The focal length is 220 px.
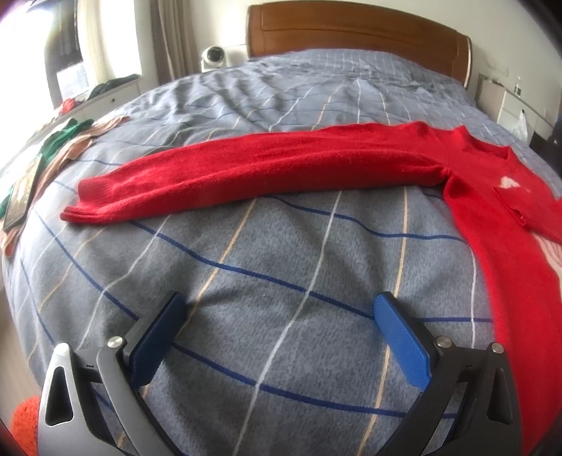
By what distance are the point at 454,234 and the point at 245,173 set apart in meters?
0.14

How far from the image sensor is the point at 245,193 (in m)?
0.14

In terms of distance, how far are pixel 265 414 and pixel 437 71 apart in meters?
1.91

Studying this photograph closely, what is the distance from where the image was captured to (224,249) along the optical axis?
11.3 centimetres

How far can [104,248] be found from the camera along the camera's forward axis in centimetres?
11.1

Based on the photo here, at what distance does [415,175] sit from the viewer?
0.15 m

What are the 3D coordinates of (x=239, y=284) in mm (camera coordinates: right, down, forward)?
(-19, 26, 99)

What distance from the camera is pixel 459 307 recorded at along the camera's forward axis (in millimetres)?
79

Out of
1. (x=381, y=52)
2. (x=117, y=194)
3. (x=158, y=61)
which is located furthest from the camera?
(x=158, y=61)

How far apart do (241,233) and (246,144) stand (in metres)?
0.10

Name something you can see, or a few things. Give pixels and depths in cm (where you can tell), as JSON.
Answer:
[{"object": "red sweater", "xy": [499, 222]}, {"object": "grey checked bedspread", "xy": [281, 273], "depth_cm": 10.3}, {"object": "wooden headboard", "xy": [353, 30]}]

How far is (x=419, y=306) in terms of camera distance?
8.4cm

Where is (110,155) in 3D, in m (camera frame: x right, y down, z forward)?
(-0.213, -0.091, 0.209)

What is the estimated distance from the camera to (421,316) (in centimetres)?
8.1

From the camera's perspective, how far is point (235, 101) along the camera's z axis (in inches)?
13.10

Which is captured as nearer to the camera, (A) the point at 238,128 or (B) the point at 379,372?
(B) the point at 379,372

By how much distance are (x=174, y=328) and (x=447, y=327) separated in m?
0.12

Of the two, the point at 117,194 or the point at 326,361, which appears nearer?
the point at 326,361
